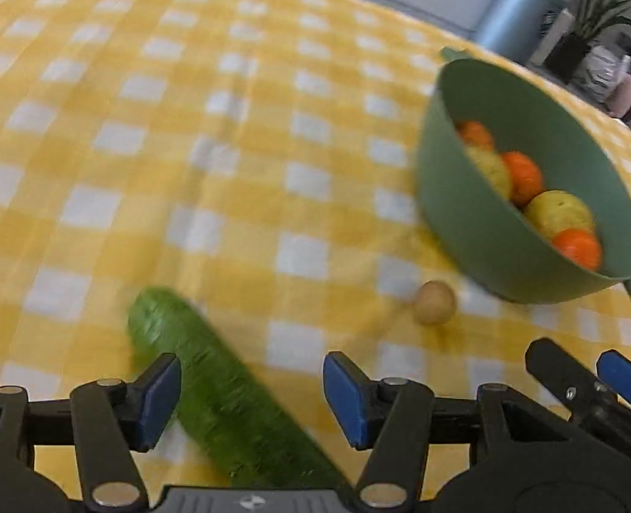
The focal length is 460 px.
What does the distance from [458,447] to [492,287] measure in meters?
0.104

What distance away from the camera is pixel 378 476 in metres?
0.066

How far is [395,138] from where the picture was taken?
0.349 metres

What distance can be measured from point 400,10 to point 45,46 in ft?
5.033

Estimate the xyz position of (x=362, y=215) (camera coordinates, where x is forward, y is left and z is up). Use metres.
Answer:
(0.291, -0.030, 0.026)

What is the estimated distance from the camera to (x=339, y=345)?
0.236m

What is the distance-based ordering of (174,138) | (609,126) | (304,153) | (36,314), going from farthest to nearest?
(609,126) → (304,153) → (174,138) → (36,314)

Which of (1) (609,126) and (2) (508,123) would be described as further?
(1) (609,126)

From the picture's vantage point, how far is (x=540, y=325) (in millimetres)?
300

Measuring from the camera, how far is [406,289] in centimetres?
27.2

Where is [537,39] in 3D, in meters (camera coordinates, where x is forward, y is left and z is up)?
(1.392, -0.840, 0.778)

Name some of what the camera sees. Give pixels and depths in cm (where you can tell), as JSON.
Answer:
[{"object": "tablecloth", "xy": [66, 121], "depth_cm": 25.1}, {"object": "green cucumber", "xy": [231, 396]}]

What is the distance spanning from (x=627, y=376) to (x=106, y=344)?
264 mm

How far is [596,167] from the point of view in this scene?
0.327 meters

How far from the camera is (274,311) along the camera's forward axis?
0.234 m

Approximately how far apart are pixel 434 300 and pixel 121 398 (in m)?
0.192

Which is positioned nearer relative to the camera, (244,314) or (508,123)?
(244,314)

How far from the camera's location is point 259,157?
28.7 centimetres
